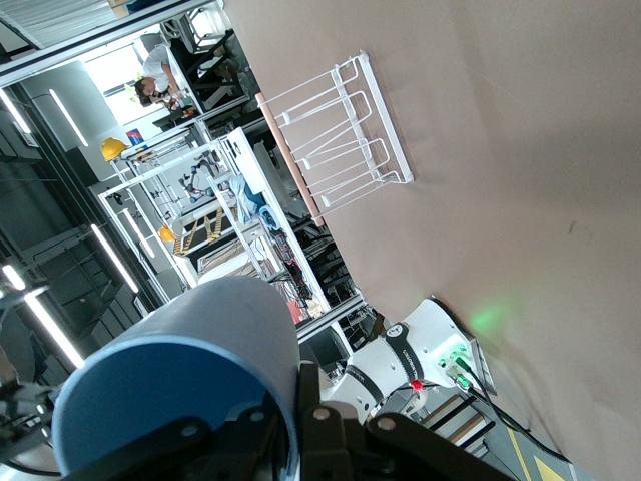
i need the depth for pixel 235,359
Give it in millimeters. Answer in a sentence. Seen from the camera, pixel 235,359 lies at a depth of 124mm.
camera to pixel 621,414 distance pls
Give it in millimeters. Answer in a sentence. The z-distance from the camera to pixel 621,414 is 504mm.
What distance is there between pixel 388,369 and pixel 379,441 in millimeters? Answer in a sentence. A straight line from pixel 388,369 to pixel 379,441 would be 765mm long.
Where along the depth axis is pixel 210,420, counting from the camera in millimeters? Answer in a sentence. The camera is separated from pixel 210,420 by 193mm.
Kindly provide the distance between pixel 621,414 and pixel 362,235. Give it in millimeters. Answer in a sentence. A straight line from pixel 621,414 to pixel 362,235 would be 749mm long.
